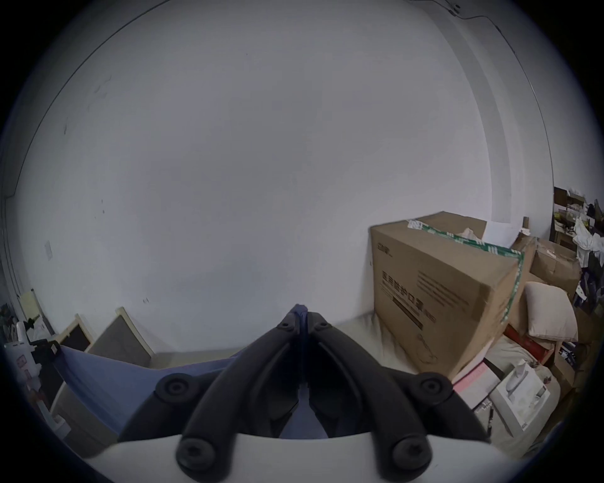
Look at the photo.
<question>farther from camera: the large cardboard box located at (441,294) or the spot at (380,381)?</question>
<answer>I'd go with the large cardboard box located at (441,294).</answer>
